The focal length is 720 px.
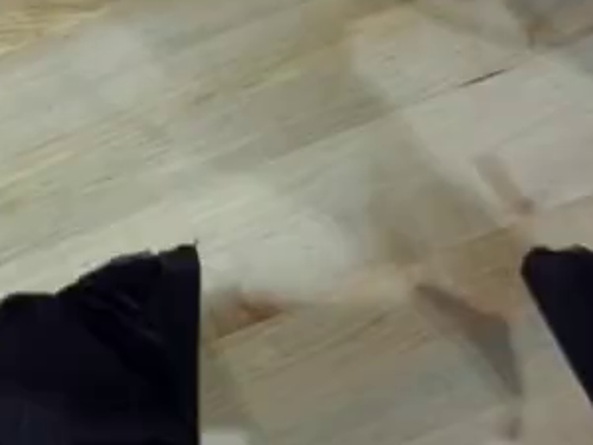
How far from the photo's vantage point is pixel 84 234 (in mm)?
437

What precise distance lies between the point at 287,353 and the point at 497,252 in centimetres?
13.7

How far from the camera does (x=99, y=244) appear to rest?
43.6cm

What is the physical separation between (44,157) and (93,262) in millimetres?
77

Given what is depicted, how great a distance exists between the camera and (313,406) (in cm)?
42.2

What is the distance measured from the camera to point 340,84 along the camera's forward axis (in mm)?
464

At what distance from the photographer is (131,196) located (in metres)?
0.44

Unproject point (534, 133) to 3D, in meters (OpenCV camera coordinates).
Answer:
(0.143, -0.054, 0.461)

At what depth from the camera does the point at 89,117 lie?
0.45 metres

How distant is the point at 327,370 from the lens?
16.78 inches

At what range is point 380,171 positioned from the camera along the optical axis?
45.3 centimetres

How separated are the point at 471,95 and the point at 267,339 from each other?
0.20m

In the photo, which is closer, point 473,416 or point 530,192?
point 473,416

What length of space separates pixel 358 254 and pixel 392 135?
0.256ft

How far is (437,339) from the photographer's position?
43.3cm

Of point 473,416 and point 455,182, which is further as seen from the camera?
point 455,182

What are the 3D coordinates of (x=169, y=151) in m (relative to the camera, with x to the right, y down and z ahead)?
(-0.081, -0.045, 0.451)

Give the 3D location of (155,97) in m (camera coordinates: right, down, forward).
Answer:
(-0.092, -0.081, 0.458)

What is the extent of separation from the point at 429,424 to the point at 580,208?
0.16 m

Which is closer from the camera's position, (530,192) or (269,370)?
(269,370)

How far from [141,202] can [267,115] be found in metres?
0.10
